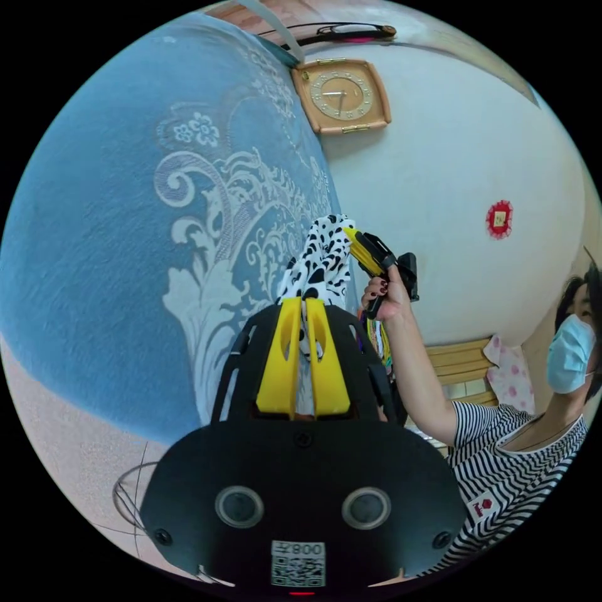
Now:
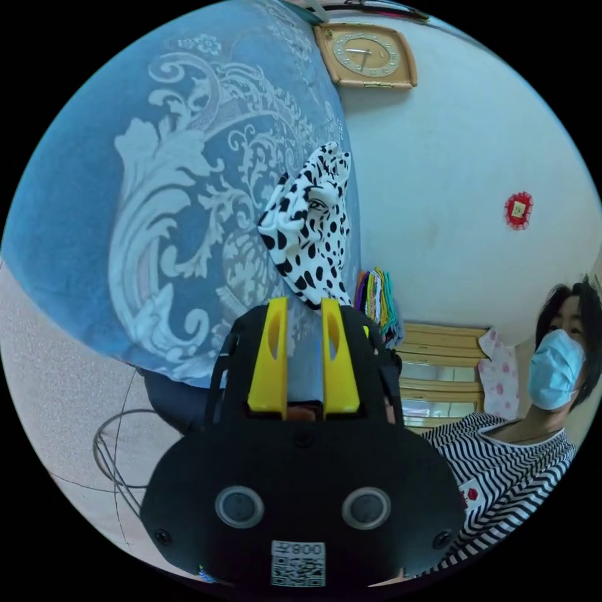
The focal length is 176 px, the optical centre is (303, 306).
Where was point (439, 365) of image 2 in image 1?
[450, 384]
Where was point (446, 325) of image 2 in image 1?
[450, 343]
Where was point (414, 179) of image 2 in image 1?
[398, 215]
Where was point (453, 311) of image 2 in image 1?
[454, 329]
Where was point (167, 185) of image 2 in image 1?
[217, 326]
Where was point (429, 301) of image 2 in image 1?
[430, 324]
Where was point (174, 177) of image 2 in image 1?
[220, 316]
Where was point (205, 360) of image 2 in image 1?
hidden
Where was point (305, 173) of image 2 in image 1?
[306, 252]
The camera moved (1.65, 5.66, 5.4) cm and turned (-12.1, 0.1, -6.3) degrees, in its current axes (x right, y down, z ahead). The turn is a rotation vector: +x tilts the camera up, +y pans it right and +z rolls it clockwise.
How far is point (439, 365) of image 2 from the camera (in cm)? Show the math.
Match in image 1: (450, 384)
Lens distortion: too large to triangulate
Estimated depth ≈ 163.9 cm
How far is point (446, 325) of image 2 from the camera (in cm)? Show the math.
Match in image 1: (450, 343)
Lens distortion: too large to triangulate
Estimated depth ≈ 184.2 cm
